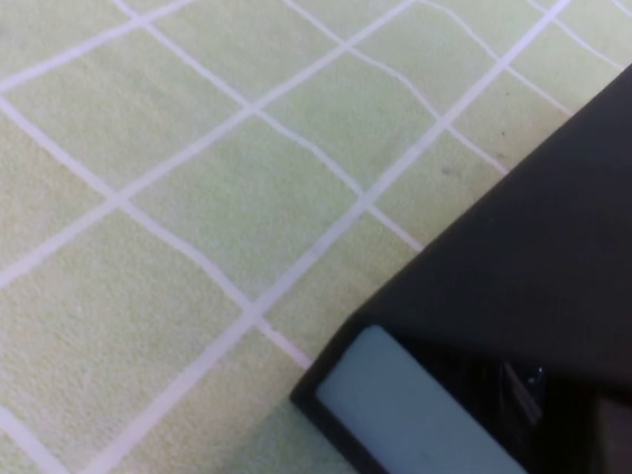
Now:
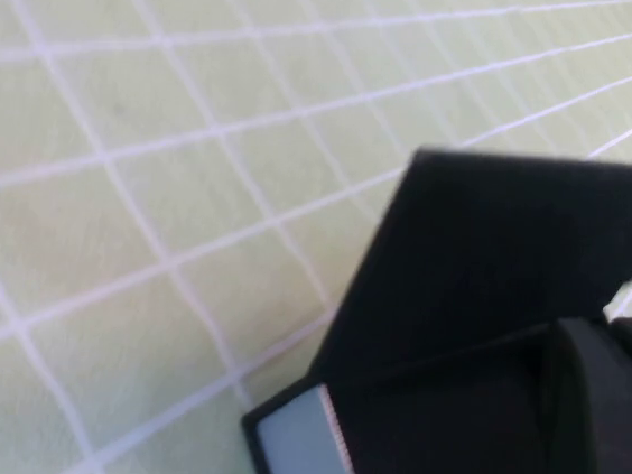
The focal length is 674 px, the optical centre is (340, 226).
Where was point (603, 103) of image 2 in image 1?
out of view
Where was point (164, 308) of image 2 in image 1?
[127, 256]
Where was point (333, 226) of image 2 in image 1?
[335, 94]
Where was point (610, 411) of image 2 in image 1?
on the gripper
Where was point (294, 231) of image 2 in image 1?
[284, 113]
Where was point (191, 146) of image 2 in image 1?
[111, 45]
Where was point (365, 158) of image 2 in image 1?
[354, 2]
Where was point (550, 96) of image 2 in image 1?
out of view
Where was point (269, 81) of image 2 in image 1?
out of view
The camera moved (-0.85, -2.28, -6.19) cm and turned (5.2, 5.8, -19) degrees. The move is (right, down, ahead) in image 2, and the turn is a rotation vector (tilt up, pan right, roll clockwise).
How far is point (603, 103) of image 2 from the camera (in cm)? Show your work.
In image 1: out of view, so can't triangulate
Estimated depth ≈ 50.7 cm
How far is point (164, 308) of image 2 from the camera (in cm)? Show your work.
In image 1: (127, 256)
Lens distortion: small
Without the rotation = (127, 256) rotated by (-5.2, -5.8, 19) degrees = (41, 233)
Shift in x = 41 − 164 = -123 px
Pixels from centre = 41 − 340 = -299 px
Depth = (focal length × move right − pixels from centre × move ahead) ÷ shift = (674 × (-0.85) − (-299) × (-6.19)) ÷ (-123) = (-572.9 − 1850.81) ÷ (-123) = -2423.71 ÷ (-123) = 19.7 cm
